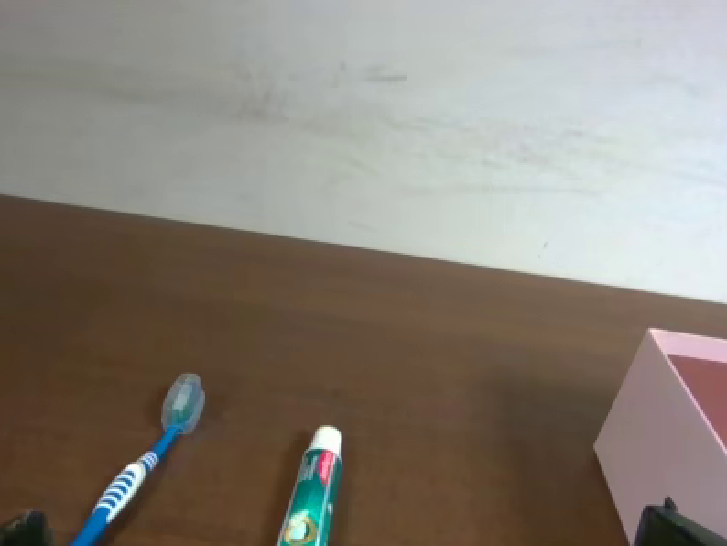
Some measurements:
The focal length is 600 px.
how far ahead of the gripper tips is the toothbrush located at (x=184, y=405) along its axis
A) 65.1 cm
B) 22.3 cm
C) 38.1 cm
B) 22.3 cm
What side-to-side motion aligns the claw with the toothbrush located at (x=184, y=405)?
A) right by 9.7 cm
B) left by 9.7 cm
B) left by 9.7 cm
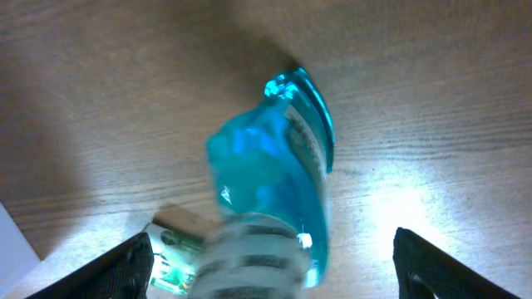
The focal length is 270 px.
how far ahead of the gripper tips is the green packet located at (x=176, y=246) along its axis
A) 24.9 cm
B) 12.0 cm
B) 12.0 cm
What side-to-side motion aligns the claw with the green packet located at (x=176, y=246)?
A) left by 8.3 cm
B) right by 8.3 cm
A) left by 8.3 cm
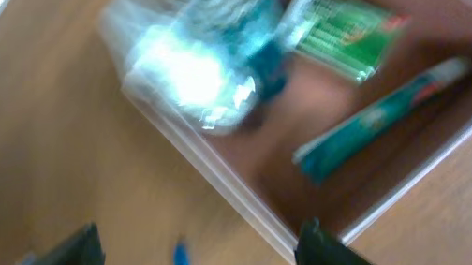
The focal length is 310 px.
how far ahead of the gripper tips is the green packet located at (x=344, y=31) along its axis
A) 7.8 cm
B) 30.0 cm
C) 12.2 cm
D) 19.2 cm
D) 19.2 cm
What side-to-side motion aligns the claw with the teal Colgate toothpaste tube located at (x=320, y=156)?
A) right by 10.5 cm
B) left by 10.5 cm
A) right by 10.5 cm
